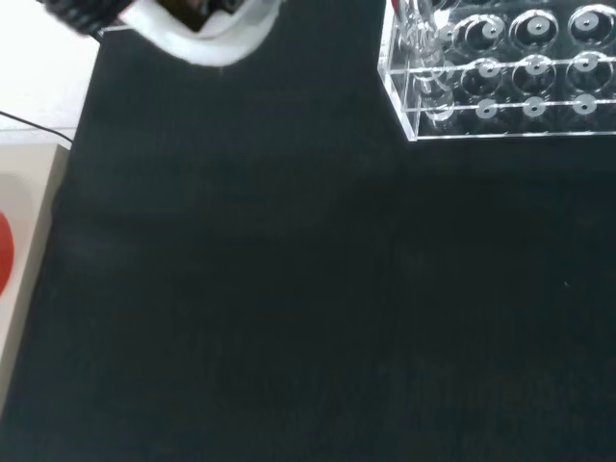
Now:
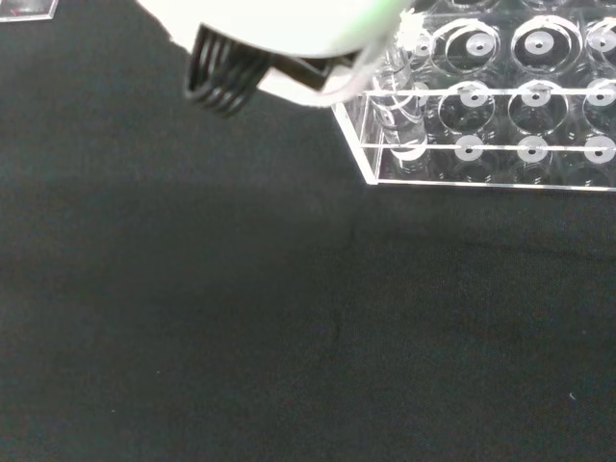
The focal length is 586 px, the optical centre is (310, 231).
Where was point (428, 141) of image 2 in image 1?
[455, 104]
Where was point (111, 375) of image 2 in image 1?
[220, 297]
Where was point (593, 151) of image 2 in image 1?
[580, 105]
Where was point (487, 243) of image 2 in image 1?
[503, 179]
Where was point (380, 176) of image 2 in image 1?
[419, 134]
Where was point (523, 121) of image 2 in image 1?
[526, 86]
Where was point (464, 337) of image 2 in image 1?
[487, 250]
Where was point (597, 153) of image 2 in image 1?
[583, 107]
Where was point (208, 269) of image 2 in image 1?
[287, 215]
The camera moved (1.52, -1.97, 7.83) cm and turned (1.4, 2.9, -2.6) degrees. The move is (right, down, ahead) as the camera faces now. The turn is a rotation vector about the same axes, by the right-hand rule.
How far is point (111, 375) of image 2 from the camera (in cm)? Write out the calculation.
Same point in image 1: (220, 297)
Lens distortion: small
Corrected for the turn = (220, 297) rotated by (-1.4, -2.9, 2.6) degrees = (186, 307)
Parallax in x = 186 − 111 = 75 px
Pixels from centre = 186 − 310 = -124 px
Depth = (focal length × move right − pixels from centre × move ahead) ÷ parallax = (586 × 1.52 − (-124) × 7.83) ÷ 75 = (890.72 − (-970.92)) ÷ 75 = 1861.64 ÷ 75 = 24.8 cm
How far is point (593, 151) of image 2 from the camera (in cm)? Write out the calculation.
Same point in image 1: (580, 105)
Lens distortion: small
Corrected for the turn = (580, 105) rotated by (-1.4, -2.9, 2.6) degrees = (549, 134)
Parallax in x = 549 − 593 = -44 px
Pixels from centre = 549 − 310 = 239 px
Depth = (focal length × move right − pixels from centre × move ahead) ÷ parallax = (586 × 1.52 − 239 × 7.83) ÷ (-44) = (890.72 − 1871.37) ÷ (-44) = -980.65 ÷ (-44) = 22.3 cm
